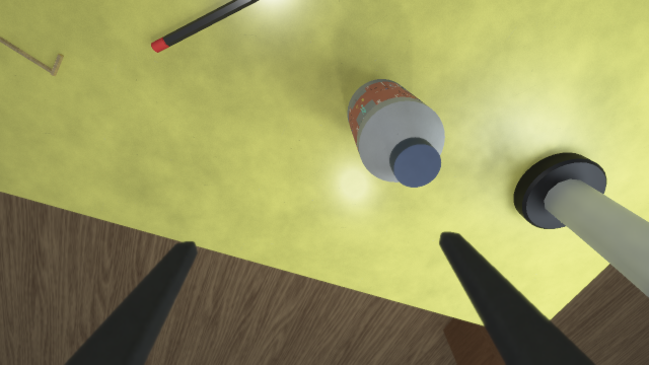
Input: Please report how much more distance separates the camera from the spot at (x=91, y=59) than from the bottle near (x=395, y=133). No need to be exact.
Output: about 3 inches
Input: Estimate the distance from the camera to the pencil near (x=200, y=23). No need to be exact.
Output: about 10 inches
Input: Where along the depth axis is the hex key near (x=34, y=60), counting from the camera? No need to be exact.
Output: about 11 inches
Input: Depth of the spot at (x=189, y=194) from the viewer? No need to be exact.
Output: about 14 inches
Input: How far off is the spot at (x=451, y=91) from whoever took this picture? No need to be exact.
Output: about 12 inches
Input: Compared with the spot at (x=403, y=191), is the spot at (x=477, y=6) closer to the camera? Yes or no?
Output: yes
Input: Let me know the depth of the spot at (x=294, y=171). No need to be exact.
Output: about 13 inches
